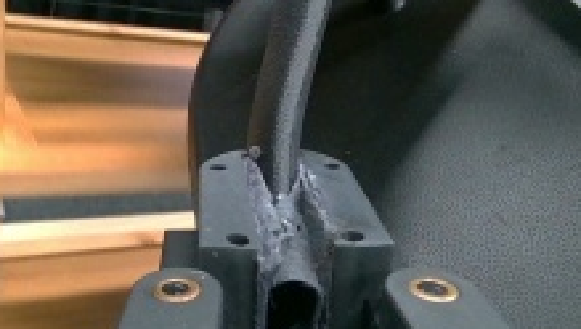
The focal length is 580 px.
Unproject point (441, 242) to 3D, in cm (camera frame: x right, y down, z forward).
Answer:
(4.5, 2.4, 18.0)

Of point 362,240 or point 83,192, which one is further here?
point 83,192

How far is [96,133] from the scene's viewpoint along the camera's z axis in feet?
0.76

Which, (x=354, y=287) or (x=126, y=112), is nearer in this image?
(x=354, y=287)

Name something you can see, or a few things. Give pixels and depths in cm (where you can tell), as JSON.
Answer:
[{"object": "sole", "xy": [505, 160]}, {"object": "strap", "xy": [285, 83], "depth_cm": 11.9}]

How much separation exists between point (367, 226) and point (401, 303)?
1.7 centimetres

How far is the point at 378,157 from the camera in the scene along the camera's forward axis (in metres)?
0.20

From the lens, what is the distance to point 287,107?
0.12 m

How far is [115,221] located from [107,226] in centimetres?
1.7

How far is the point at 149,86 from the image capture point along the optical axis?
30.9 cm

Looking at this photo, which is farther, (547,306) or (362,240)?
(547,306)

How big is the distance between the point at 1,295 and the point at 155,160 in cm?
24.8

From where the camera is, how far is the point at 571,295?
0.17 metres

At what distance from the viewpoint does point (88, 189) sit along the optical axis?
0.20 meters

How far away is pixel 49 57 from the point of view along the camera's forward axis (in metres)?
0.31

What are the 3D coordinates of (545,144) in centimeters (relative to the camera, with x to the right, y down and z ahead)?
(8.5, -0.7, 20.5)

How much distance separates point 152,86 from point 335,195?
9.22 inches

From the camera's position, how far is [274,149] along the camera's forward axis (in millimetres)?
108
